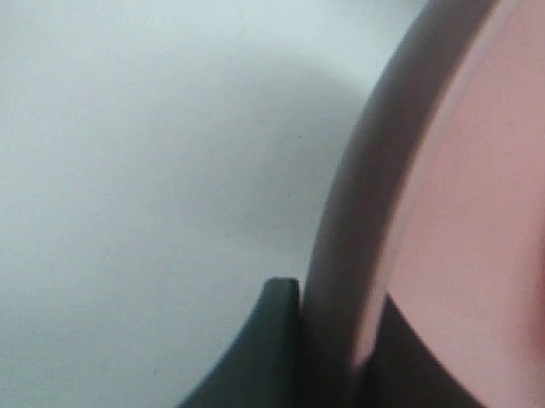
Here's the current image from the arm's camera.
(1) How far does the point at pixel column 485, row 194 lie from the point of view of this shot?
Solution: 146 mm.
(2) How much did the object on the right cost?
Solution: Can't tell from the photo
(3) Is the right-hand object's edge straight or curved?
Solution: Curved
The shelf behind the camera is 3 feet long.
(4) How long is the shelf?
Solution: 3 feet
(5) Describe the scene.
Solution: A blurry close-up shows a pinkish object with a curved, darker brownish edge on the right, against a pale grey-blue surface. Dark gripper tips are visible at the bottom, on either side of the edge.
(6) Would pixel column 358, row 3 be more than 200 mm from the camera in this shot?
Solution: Yep.
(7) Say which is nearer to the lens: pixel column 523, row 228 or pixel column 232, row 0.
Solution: Pixel column 523, row 228.
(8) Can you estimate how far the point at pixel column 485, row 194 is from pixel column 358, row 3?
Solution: 197 mm.
